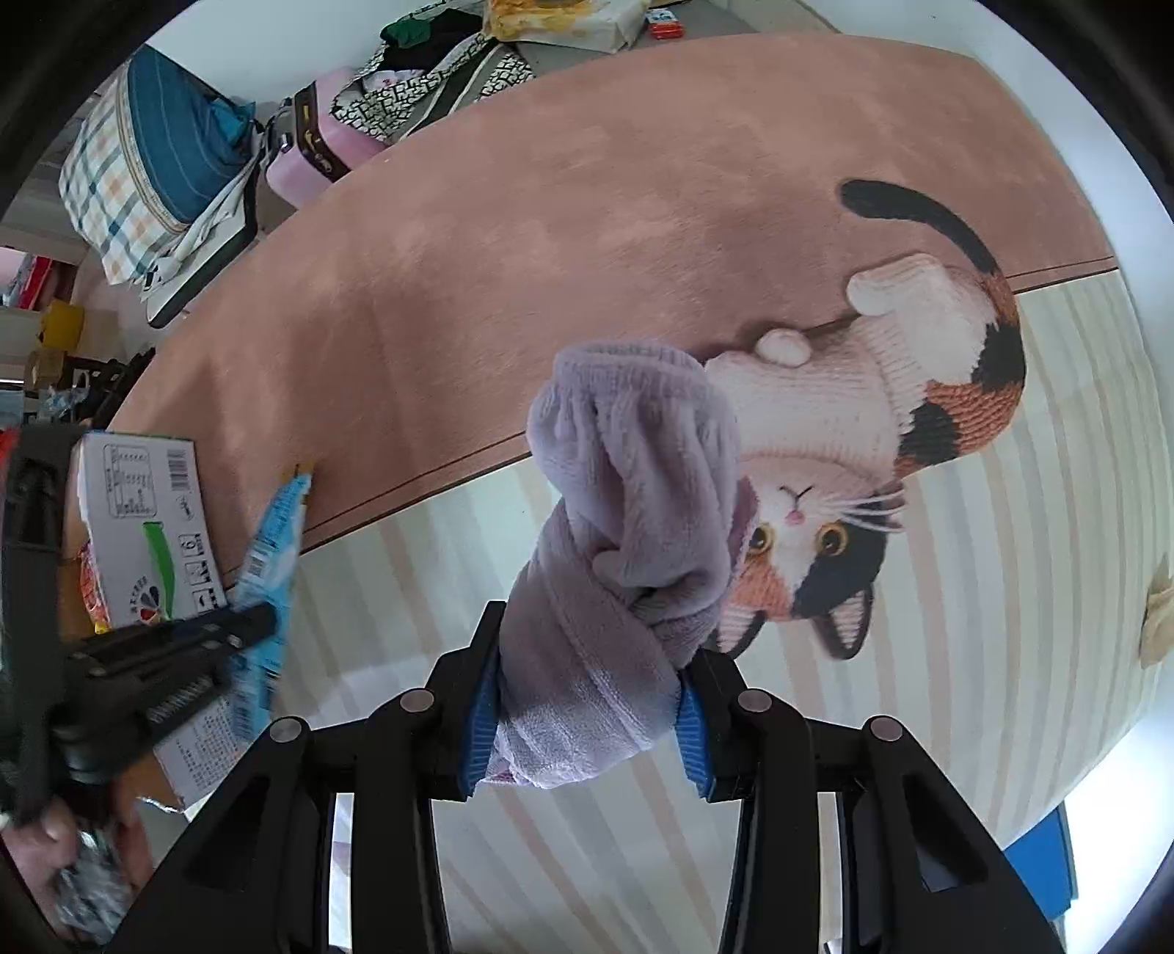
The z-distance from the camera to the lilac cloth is 8.4 cm.
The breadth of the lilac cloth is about 4.1 cm.
